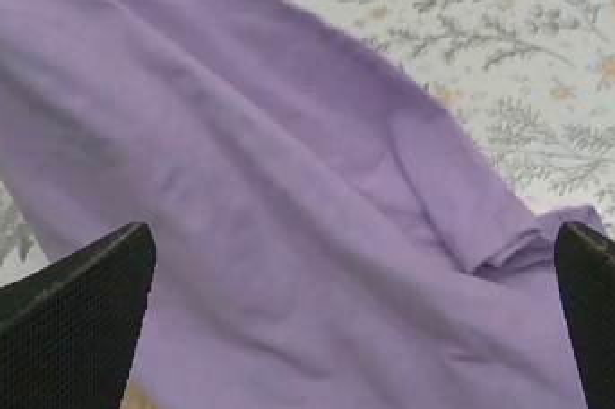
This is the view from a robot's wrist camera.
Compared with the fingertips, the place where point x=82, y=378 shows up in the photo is lower.
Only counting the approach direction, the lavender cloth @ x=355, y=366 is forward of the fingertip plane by 6.8 cm.
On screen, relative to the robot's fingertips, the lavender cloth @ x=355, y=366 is lower.
